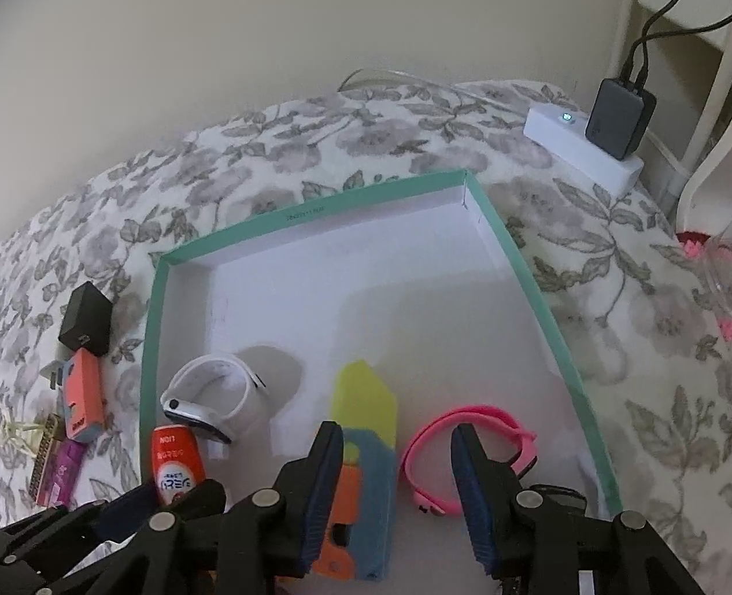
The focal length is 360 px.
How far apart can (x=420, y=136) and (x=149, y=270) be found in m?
0.265

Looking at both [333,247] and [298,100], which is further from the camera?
[298,100]

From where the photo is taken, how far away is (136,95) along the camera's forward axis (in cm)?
35.3

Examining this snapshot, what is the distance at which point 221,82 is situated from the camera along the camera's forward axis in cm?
37.1

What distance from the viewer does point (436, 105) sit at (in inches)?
13.22

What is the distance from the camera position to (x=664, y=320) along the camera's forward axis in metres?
0.175

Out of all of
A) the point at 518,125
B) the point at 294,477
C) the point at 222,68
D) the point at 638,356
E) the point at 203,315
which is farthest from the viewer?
the point at 222,68

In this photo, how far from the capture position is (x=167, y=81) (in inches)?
13.83

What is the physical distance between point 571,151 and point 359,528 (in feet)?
1.047

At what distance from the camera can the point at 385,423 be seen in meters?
0.149

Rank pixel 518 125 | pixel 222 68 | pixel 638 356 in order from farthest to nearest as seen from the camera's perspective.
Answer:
pixel 222 68 → pixel 518 125 → pixel 638 356

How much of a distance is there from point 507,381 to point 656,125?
0.443 metres

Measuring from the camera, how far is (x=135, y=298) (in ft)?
0.824

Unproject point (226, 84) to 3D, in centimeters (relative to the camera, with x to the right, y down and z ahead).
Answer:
(-18.2, -27.7, 37.4)

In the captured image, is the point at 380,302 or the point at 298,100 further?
the point at 298,100

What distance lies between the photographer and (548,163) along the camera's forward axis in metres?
0.266

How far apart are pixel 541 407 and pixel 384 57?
41.5 centimetres

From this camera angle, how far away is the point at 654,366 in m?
0.161

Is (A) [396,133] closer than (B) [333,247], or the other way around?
(B) [333,247]

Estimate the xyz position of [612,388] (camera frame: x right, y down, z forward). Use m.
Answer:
(0.137, 0.048, 0.160)

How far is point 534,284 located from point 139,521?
0.231 meters

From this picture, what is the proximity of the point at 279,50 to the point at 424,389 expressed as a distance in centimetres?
41.4

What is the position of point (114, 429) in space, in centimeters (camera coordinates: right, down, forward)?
(-17.9, 8.5, 19.2)
